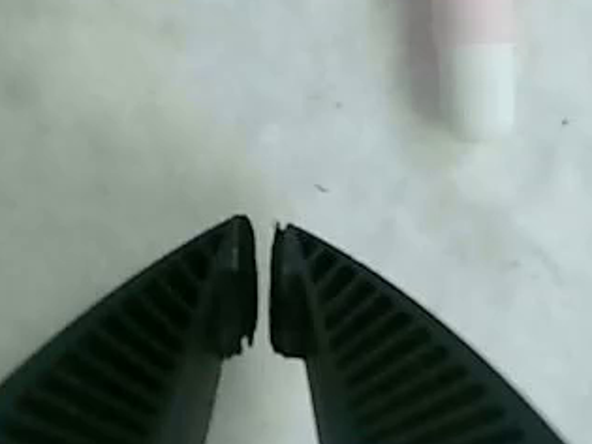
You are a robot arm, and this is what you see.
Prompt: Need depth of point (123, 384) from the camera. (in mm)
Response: 104 millimetres

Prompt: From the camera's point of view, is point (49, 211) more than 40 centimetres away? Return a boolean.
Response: false

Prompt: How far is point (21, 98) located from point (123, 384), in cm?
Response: 8.5 centimetres

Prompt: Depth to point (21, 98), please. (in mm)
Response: 169 millimetres

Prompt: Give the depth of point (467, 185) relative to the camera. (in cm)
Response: 17.4 centimetres

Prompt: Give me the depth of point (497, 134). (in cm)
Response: 17.0 centimetres

